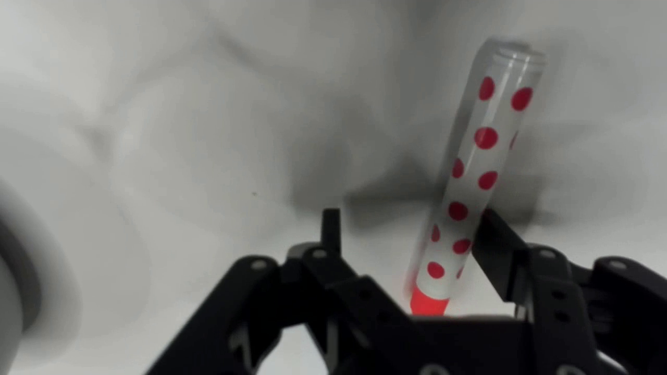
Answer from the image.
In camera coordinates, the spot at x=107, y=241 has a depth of 19.5 centimeters.
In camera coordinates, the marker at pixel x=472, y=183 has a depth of 13.9 centimeters.
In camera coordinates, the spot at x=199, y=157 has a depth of 16.3 centimeters.
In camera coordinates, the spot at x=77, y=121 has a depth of 16.1 centimeters.
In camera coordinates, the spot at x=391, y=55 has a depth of 13.2 centimeters.
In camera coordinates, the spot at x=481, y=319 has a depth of 9.6 centimeters.
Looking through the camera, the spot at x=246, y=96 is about 14.6 centimeters away.
